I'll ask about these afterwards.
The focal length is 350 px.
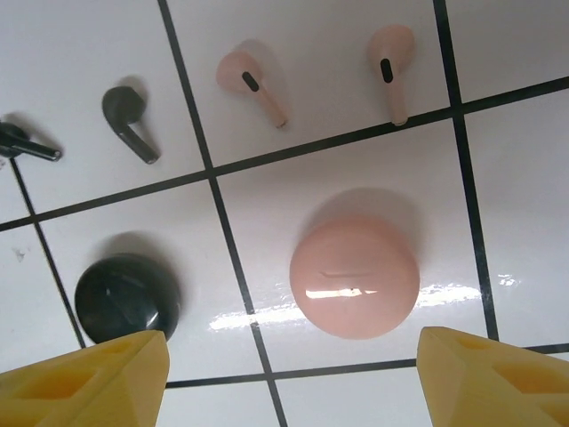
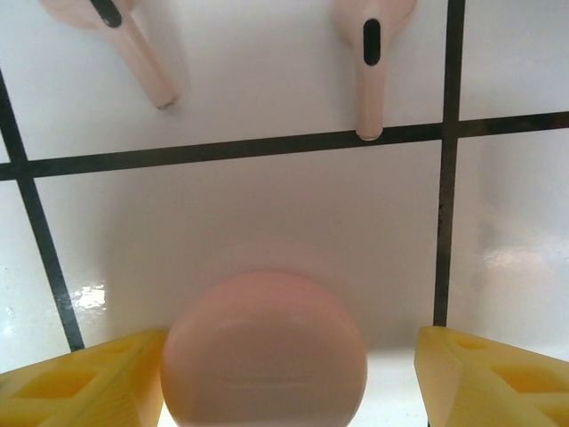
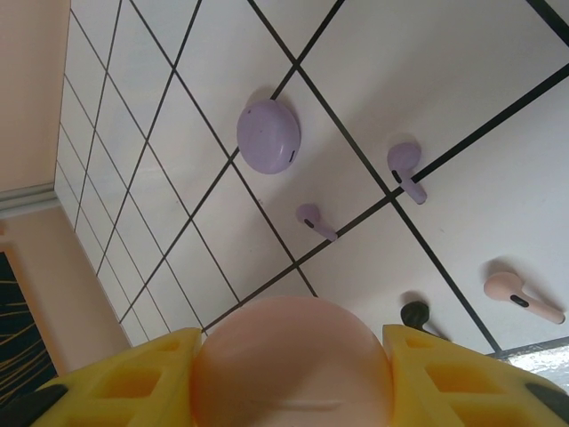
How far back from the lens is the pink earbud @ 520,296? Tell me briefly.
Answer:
15.5 cm, roughly.
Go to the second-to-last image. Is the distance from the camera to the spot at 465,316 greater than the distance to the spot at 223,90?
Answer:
yes
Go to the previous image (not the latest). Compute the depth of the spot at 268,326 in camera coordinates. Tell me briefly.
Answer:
About 7.8 cm.
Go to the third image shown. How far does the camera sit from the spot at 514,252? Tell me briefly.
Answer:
16.3 cm from the camera.
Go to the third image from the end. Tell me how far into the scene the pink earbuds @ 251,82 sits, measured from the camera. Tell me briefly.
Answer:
About 12.6 cm.
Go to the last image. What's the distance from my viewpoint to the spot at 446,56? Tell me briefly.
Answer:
The depth is 16.0 cm.
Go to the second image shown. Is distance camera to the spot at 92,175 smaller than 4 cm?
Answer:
no
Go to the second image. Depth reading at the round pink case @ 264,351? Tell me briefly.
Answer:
Depth: 7.8 cm.
